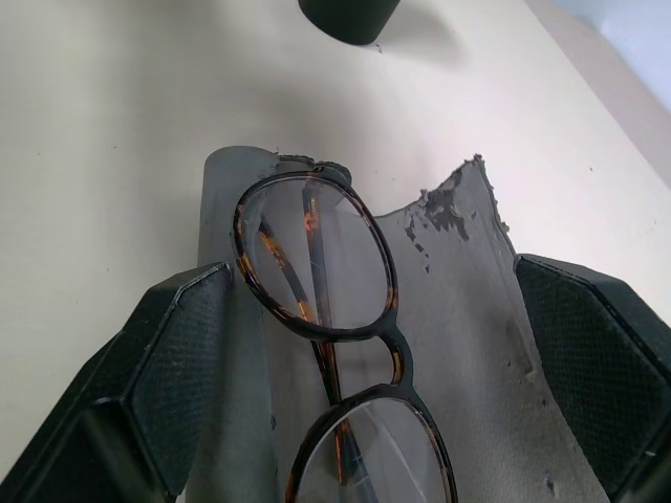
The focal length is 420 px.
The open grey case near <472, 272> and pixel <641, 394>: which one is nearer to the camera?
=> pixel <641, 394>
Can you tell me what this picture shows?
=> A pair of round glasses with folded arms rests on a worn grey case or sleeve on a pale surface, with dark gripper fingers on either side and a dark cylindrical object at the top.
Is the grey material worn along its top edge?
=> Yes, it's ragged and peeling.
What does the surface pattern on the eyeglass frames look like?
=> The frames have a mottled tortoiseshell pattern of black with amber-brown patches.
